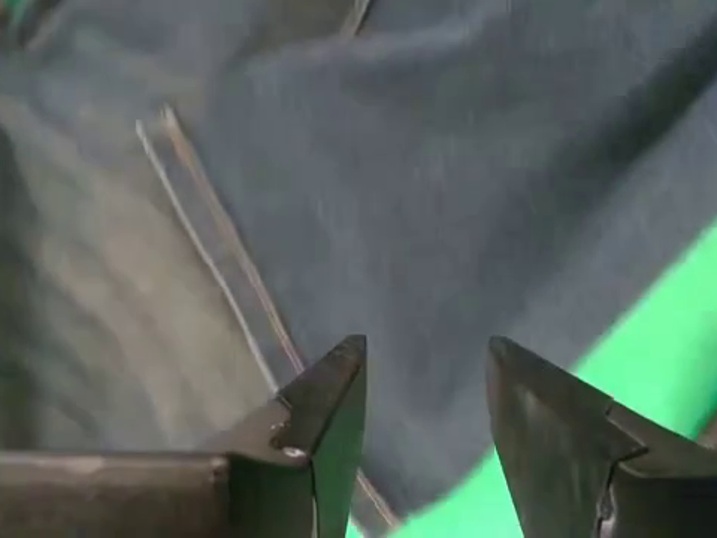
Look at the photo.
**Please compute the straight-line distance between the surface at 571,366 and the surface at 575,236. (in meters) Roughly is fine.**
0.06m

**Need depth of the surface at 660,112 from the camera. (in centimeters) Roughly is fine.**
23cm

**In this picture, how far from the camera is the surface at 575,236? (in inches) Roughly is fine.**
9in

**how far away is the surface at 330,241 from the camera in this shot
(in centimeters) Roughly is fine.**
24cm

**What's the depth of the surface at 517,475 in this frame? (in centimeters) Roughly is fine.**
8cm

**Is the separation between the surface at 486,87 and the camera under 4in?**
no

